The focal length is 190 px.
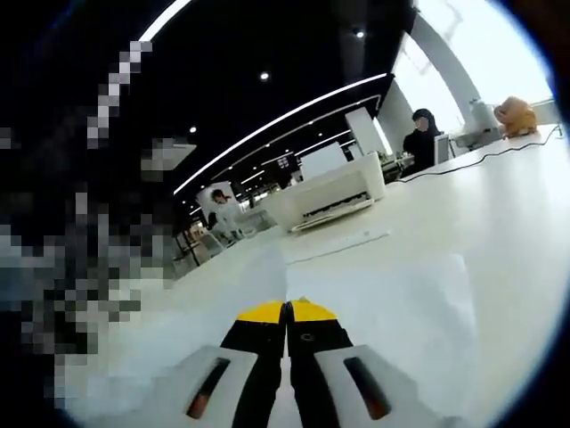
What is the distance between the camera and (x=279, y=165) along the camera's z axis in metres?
3.140

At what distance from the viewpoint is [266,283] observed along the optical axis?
31.0cm

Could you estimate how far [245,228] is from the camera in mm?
1028

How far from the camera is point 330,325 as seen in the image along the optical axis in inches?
3.09

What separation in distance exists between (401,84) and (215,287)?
4823 millimetres

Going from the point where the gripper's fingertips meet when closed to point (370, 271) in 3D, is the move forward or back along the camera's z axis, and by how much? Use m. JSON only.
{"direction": "forward", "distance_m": 0.073}

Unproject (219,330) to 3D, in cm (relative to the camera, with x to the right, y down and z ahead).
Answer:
(-8.6, 14.7, 20.0)

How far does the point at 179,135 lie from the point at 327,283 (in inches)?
147.16

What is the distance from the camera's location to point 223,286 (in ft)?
1.232

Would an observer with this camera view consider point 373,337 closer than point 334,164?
Yes

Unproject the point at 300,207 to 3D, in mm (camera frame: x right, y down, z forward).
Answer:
(51, -33, 652)

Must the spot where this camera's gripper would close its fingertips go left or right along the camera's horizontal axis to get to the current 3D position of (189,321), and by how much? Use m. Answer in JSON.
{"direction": "left", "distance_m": 0.173}

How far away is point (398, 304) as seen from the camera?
12.6cm

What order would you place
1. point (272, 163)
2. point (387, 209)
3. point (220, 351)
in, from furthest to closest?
point (272, 163), point (387, 209), point (220, 351)

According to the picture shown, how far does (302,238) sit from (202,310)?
322 millimetres

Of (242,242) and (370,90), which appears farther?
(370,90)

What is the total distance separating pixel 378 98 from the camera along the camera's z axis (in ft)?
14.287

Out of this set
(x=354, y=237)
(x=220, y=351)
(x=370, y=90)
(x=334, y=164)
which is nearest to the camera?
(x=220, y=351)

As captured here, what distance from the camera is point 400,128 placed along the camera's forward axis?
4172mm

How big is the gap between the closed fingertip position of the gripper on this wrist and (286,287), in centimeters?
14.2

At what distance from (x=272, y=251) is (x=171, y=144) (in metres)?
3.055

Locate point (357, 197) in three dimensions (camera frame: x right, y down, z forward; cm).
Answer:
(24.5, -6.6, 60.7)

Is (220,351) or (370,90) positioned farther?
(370,90)

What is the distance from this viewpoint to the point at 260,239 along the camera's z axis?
80.9 centimetres

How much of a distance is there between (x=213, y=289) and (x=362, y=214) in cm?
41.9

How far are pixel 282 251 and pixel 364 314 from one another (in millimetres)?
337

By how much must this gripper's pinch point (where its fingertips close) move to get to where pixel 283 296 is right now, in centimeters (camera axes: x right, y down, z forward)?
(-1.4, 5.2, 11.0)
